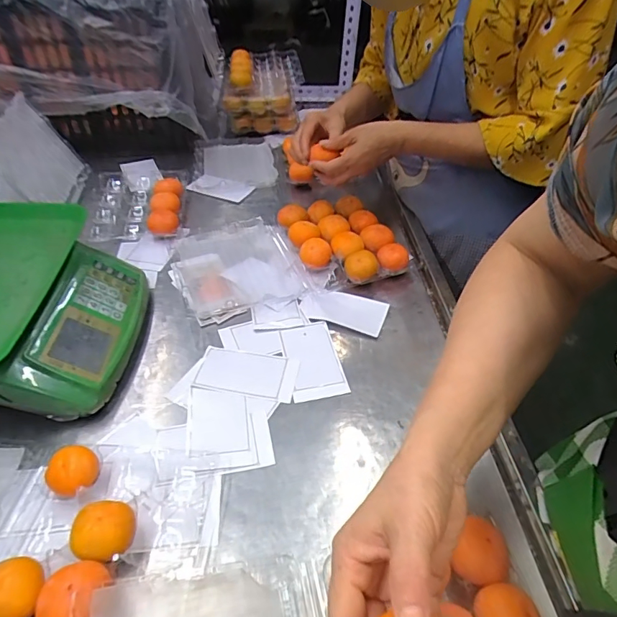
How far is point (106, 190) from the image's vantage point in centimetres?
80.4

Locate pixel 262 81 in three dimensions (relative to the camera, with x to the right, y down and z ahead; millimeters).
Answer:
(-97, -473, 948)

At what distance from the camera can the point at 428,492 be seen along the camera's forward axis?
0.261 m

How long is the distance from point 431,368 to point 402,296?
0.445ft

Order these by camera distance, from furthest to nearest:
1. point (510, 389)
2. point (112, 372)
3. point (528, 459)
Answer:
point (112, 372) → point (528, 459) → point (510, 389)

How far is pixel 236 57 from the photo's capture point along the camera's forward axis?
38.53 inches

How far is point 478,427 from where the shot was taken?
0.311 metres

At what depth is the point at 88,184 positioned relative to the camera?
789mm

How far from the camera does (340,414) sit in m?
0.527

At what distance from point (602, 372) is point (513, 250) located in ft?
0.993

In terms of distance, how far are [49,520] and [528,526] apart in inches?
17.67

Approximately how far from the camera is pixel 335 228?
72.8 cm

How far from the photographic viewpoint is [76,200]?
76.3 centimetres

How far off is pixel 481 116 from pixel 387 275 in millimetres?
268

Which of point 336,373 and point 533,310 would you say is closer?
point 533,310

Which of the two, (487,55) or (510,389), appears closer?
(510,389)

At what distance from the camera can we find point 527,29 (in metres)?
0.563

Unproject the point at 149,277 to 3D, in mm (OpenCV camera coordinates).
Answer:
(-236, -46, 677)

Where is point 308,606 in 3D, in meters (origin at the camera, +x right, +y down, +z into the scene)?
(0.000, 0.249, 0.380)

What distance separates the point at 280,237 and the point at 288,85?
0.450 meters

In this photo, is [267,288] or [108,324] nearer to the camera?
[108,324]

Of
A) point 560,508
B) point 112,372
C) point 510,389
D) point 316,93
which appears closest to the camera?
point 510,389

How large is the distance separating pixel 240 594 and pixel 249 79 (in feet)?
2.974
